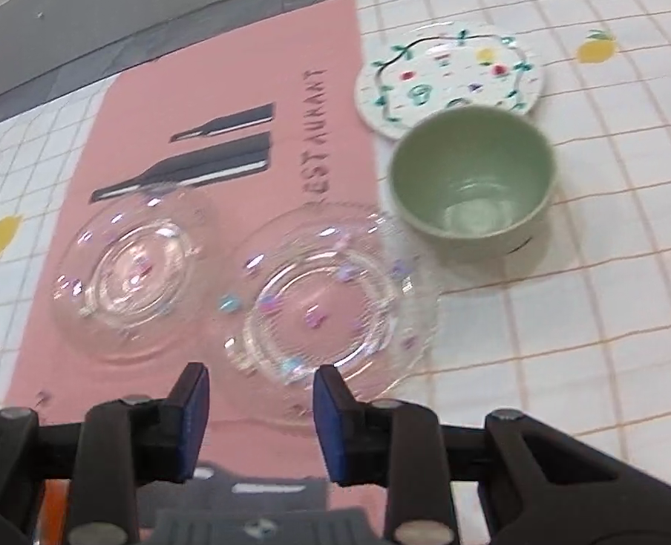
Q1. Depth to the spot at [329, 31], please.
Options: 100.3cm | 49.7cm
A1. 49.7cm

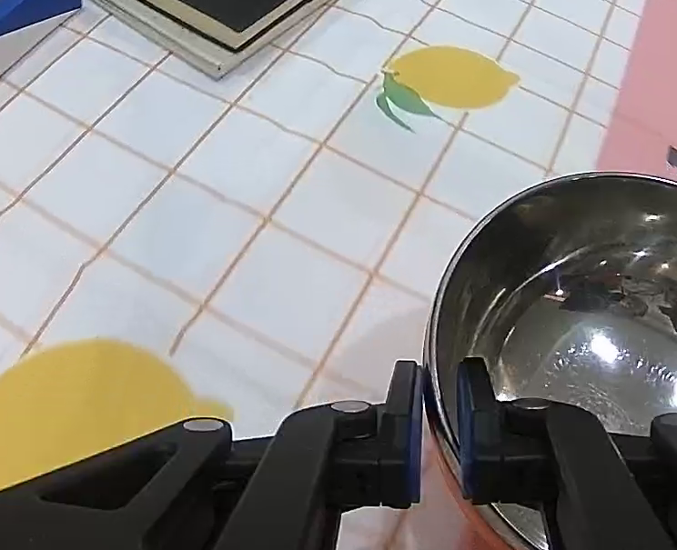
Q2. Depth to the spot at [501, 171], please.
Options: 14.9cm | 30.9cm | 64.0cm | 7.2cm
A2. 30.9cm

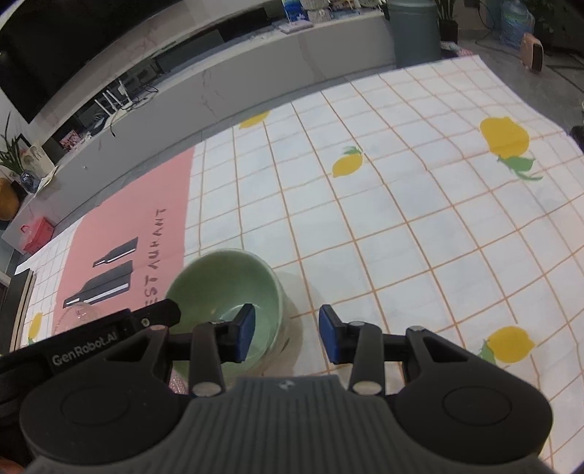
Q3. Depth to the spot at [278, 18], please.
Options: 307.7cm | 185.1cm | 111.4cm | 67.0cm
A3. 111.4cm

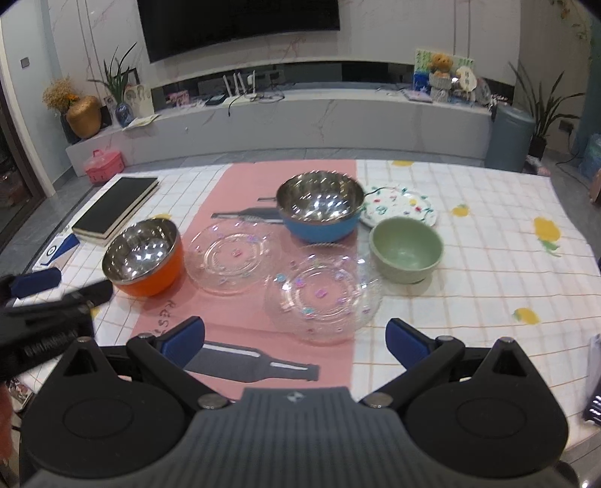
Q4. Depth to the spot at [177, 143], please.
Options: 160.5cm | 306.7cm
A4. 160.5cm

